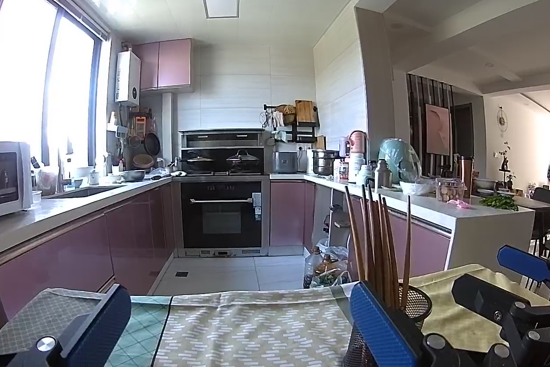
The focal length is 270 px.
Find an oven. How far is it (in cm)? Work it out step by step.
Position in the image: (221, 213)
Edge pixels: (177, 216), (268, 216)
Span in pixels = 268 − 177 = 91 px
Actual span ≈ 88.5 cm
Depth = focal length × actual span / span in pixels = 270 × 88.5 / 91 = 262.6 cm
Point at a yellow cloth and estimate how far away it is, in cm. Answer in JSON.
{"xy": [449, 318], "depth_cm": 31.8}
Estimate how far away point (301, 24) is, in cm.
226.5
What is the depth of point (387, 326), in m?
0.08
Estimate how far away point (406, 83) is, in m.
3.03
